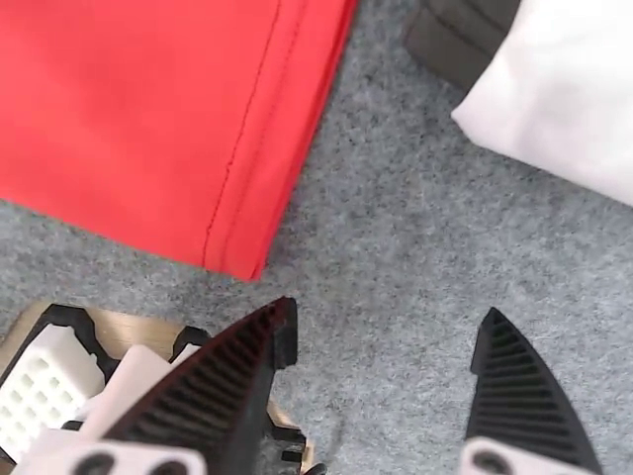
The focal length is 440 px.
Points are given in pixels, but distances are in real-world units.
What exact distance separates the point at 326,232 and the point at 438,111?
0.180ft

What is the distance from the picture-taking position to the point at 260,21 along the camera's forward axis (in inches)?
5.16

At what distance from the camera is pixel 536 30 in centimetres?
9.3

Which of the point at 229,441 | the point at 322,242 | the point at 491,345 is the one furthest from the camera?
the point at 322,242

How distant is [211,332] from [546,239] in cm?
13.1

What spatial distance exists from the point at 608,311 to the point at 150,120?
0.177 meters

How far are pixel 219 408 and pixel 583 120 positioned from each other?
102 millimetres

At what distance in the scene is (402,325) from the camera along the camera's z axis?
6.87 inches

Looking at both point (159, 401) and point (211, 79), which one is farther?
point (211, 79)

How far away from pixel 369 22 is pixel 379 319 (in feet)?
0.342

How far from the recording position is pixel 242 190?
15.1cm

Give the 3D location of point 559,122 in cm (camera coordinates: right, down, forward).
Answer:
(5.6, -2.8, 10.6)

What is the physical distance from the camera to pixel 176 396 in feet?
0.290

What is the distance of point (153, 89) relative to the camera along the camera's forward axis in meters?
0.140

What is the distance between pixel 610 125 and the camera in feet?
0.333

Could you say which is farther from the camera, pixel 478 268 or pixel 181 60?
pixel 478 268

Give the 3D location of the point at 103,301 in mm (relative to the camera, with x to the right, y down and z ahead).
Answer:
(-86, 25, 174)

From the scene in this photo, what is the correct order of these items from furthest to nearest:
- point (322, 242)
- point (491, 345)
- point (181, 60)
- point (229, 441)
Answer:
point (322, 242) > point (181, 60) > point (491, 345) > point (229, 441)

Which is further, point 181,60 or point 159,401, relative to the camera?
point 181,60

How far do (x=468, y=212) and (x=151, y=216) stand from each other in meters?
0.110

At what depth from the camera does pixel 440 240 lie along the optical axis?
6.26 inches

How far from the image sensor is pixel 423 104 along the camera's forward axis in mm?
140

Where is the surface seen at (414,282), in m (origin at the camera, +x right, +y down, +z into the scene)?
(0.034, 0.017, 0.166)
